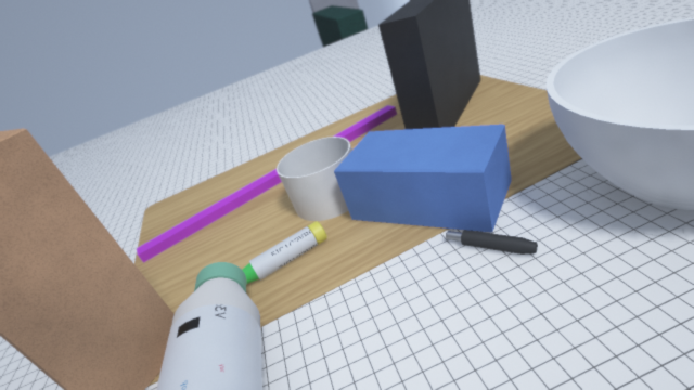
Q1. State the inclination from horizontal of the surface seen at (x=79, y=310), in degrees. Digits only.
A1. 90

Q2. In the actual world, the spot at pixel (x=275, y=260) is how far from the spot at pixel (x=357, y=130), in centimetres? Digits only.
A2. 19.6

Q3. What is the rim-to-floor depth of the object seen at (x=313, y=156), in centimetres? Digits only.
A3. 3.8

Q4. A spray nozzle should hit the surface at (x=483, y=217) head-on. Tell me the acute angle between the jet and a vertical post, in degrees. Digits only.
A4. 90

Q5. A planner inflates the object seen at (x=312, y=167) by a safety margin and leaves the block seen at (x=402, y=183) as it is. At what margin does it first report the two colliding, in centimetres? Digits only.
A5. 0.7

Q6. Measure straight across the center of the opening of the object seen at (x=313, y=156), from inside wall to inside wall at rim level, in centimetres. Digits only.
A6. 6.0

